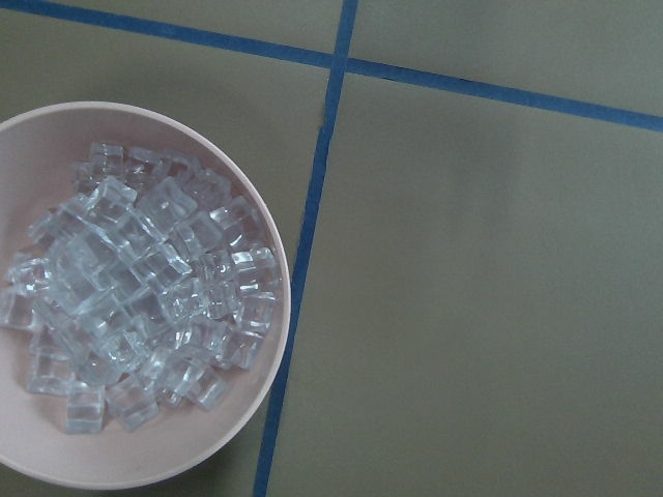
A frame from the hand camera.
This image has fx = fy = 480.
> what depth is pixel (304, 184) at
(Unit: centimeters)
It's roughly 33.8 cm from the lens.
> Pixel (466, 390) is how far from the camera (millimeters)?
That's 345 mm.
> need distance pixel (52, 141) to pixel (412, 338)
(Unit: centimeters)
The distance is about 25.9 cm.
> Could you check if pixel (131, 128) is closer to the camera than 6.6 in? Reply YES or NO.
NO
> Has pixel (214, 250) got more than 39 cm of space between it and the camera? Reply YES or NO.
NO
